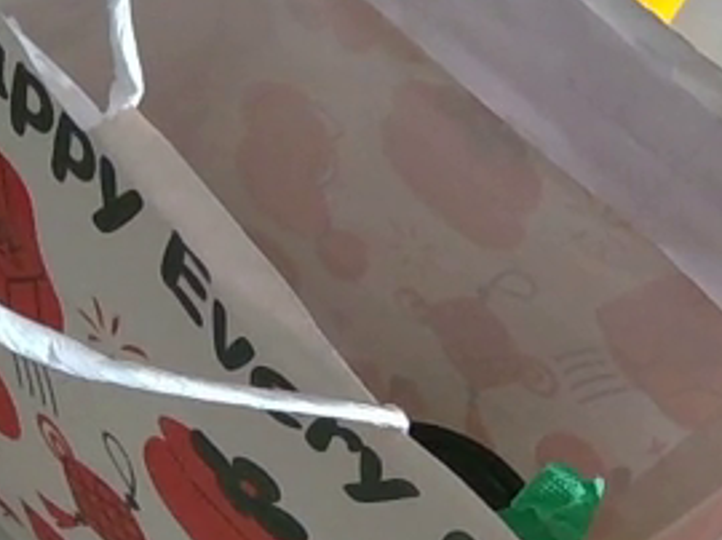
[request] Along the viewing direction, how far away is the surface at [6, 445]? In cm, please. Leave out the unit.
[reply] 32
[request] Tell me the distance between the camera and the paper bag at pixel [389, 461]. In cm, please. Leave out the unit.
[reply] 17
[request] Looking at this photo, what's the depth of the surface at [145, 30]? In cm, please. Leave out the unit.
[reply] 29
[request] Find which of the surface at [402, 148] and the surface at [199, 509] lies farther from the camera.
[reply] surface at [402, 148]
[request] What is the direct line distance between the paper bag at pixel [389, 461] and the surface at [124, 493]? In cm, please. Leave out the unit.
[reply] 12
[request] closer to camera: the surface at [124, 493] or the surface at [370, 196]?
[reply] surface at [124, 493]
